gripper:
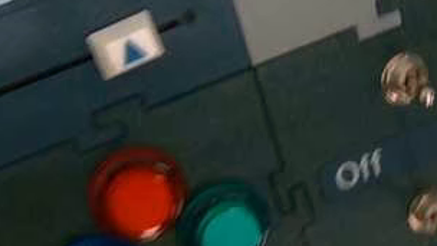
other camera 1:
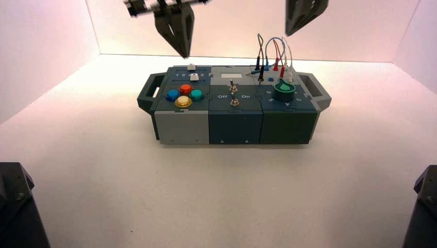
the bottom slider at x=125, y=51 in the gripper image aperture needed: 0.5 in
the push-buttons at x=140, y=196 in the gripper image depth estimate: 7.8 in
